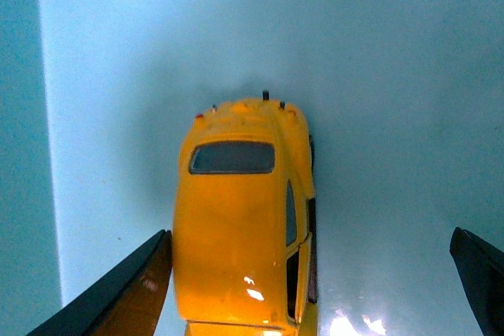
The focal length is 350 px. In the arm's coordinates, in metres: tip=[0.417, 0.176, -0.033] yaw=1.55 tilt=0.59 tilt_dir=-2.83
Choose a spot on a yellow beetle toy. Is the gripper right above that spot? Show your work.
Yellow beetle toy: pixel (238, 242)
Where the gripper would land: (307, 232)
Offset right in the image ≈ -0.015 m
Offset up in the image ≈ 0.000 m
Image right, in the arm's axes = (cos(yaw), sin(yaw)) = (cos(1.55), sin(1.55)) = (0.021, 1.000)
Image up, in the arm's axes = (-sin(yaw), cos(yaw)) = (-1.000, 0.021)
Move = offset right · image right + offset up · image up = -0.015 · (0.021, 1.000) + 0.000 · (-1.000, 0.021) = (0.000, -0.015) m
Target = tip + move = (0.417, 0.176) + (0.000, -0.015) = (0.417, 0.161) m
Distance to move = √(0.000² + (-0.015)²) = 0.015 m
Lined up (within 0.02 m)? 0.015 < 0.02, so yes
